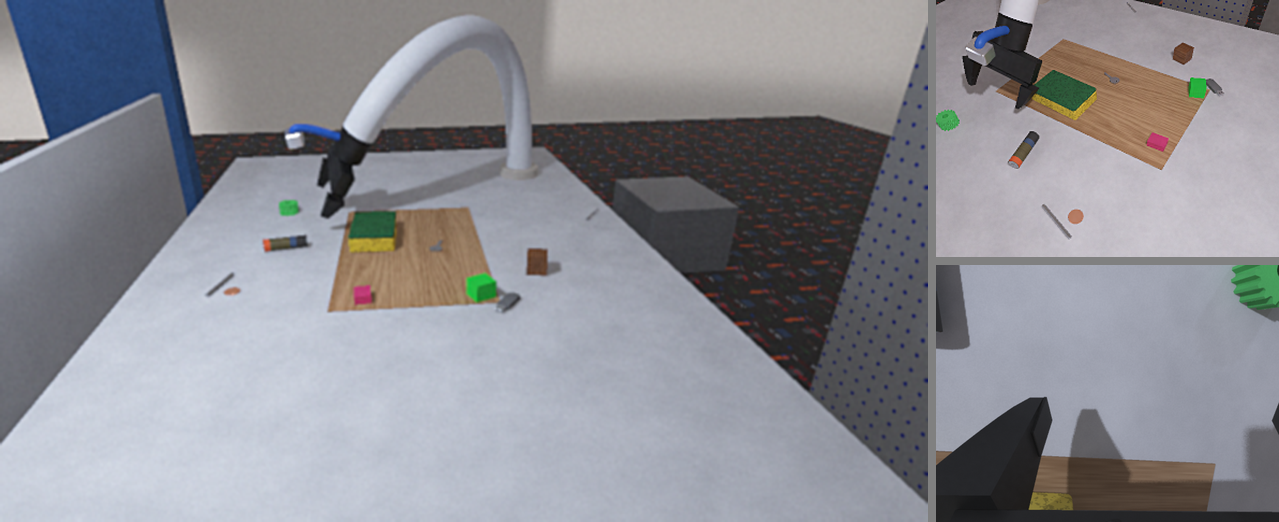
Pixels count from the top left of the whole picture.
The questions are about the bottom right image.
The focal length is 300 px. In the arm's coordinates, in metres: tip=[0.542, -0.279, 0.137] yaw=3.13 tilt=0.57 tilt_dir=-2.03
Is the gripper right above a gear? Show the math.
Gear: at (1264, 277)
Where the gripper would land: (1135, 390)
Offset right in the image ≈ 0.062 m
Offset up in the image ≈ 0.059 m
Image right, in the arm's axes = (cos(yaw), sin(yaw)) = (cos(3.13), sin(3.13)) = (-1.000, 0.012)
Image up, in the arm's axes = (-sin(yaw), cos(yaw)) = (-0.012, -1.000)
Move = offset right × image right + offset up × image up = 0.062 × (-1.000, 0.012) + 0.059 × (-0.012, -1.000) = (-0.063, -0.058) m
Goal = tip + move = (0.542, -0.279) + (-0.063, -0.058) = (0.479, -0.337) m
Length of the move = √((-0.063)² + (-0.058)²) = 0.086 m
Lined up (within 0.02 m)? 0.086 ≥ 0.02, so no
